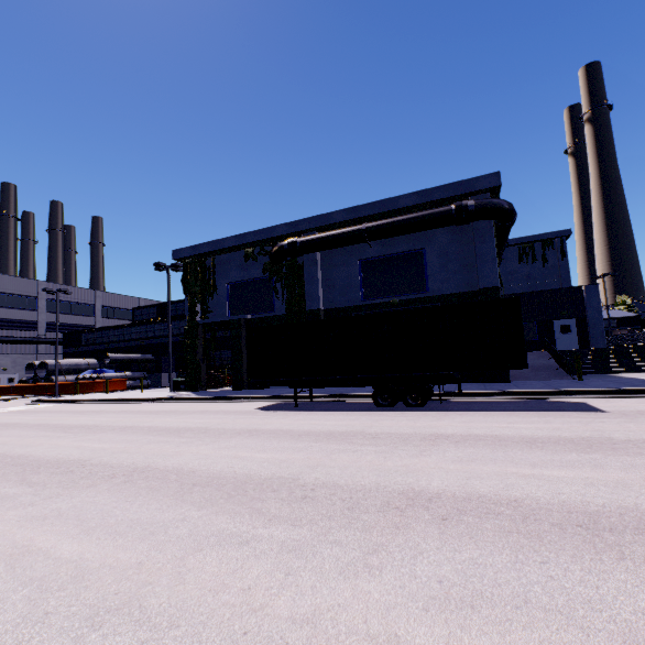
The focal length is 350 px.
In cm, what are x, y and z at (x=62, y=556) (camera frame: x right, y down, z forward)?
(-263, 236, 342)

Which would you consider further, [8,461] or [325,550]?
[8,461]

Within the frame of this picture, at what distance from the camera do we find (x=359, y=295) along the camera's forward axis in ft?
71.2

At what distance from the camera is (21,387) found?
3460 centimetres

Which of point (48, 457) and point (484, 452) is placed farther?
point (48, 457)

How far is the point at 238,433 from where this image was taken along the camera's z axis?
31.5 feet

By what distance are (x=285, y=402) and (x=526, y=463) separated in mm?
12494

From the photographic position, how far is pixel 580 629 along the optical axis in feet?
7.39

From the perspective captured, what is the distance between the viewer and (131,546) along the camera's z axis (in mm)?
3561

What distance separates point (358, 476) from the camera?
5.47 m

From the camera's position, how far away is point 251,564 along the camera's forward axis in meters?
3.14

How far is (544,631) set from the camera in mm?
2247

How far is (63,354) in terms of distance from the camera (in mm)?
46282

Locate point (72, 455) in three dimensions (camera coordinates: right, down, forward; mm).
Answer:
(-5814, 3077, 7930)

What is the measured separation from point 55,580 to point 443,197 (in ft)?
67.2

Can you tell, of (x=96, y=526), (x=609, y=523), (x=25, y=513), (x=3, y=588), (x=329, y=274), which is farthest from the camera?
(x=329, y=274)

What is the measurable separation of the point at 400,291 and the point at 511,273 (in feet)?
104

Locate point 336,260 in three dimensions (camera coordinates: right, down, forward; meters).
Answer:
(0.85, -3.94, 22.48)

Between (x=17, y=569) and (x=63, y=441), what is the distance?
7857mm

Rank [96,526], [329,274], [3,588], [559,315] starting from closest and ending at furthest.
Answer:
[3,588] < [96,526] < [329,274] < [559,315]

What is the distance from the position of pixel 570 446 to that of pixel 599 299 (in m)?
28.0

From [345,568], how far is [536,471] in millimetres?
3746
